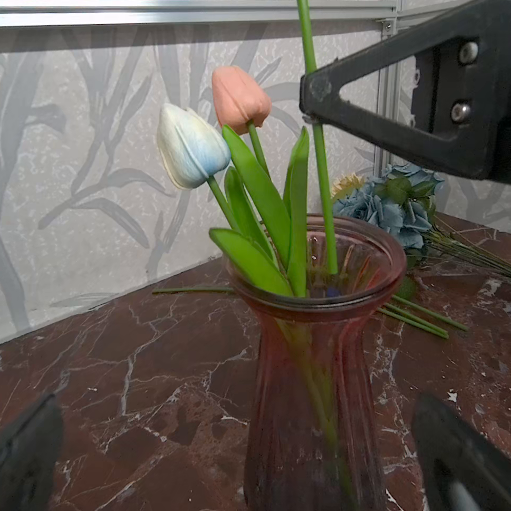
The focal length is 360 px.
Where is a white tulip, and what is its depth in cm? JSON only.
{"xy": [192, 153], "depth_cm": 18.0}
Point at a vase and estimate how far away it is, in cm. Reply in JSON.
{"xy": [313, 388], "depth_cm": 19.6}
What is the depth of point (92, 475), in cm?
31.8
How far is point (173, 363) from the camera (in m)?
0.431
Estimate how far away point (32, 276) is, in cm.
53.1
